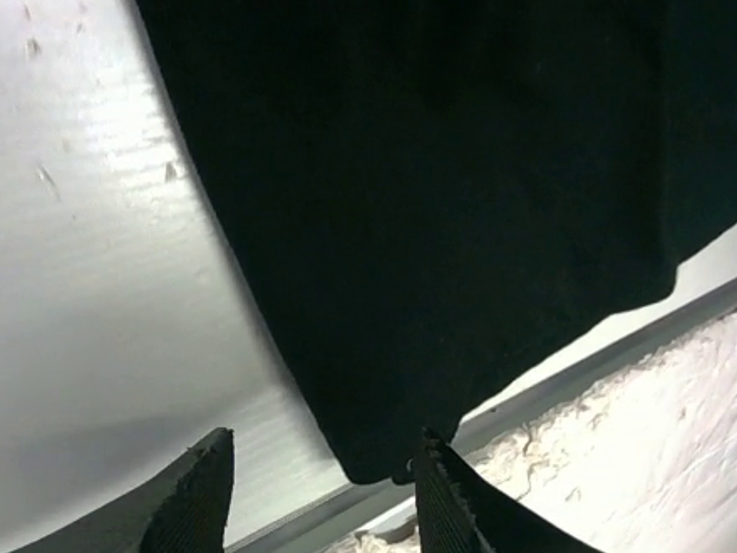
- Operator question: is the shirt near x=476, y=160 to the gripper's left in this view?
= No.
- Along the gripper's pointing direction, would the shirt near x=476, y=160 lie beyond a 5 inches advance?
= No.
